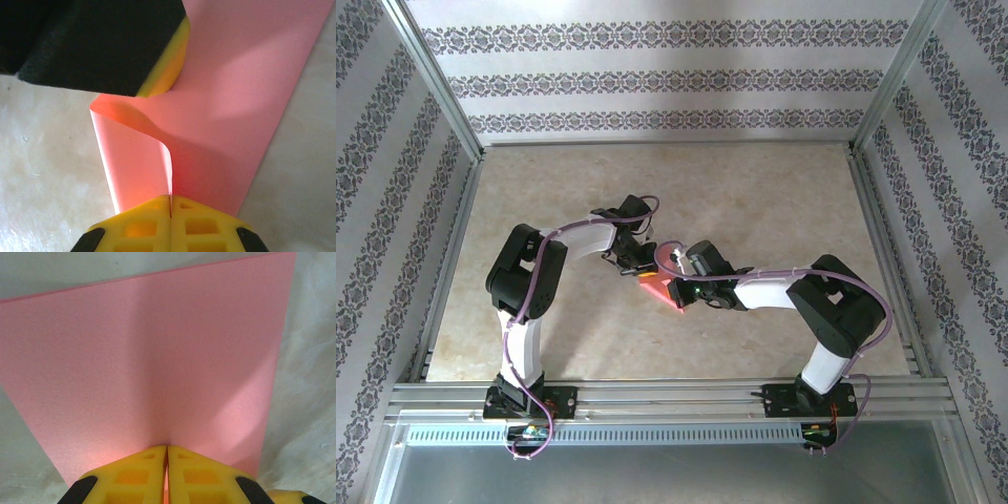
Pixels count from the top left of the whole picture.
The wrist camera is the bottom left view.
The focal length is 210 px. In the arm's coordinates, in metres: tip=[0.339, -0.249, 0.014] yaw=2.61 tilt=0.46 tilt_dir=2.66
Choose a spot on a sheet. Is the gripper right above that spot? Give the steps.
Sheet: pixel (157, 357)
Where the gripper would land: (166, 455)
Gap right in the picture ≈ -0.005 m
Gap up in the picture ≈ 0.048 m
Picture right, in the arm's axes = (cos(yaw), sin(yaw)) = (cos(2.61), sin(2.61)) = (-0.862, 0.507)
Picture up, in the arm's axes = (-sin(yaw), cos(yaw)) = (-0.507, -0.862)
Move = gap right × picture right + gap up × picture up = -0.005 × (-0.862, 0.507) + 0.048 × (-0.507, -0.862) = (-0.020, -0.044) m
Target = tip + move = (0.339, -0.249) + (-0.020, -0.044) = (0.319, -0.293) m
Length of the move = √((-0.020)² + (-0.044)²) = 0.048 m
Lined up (within 0.02 m)? 0.048 ≥ 0.02, so no
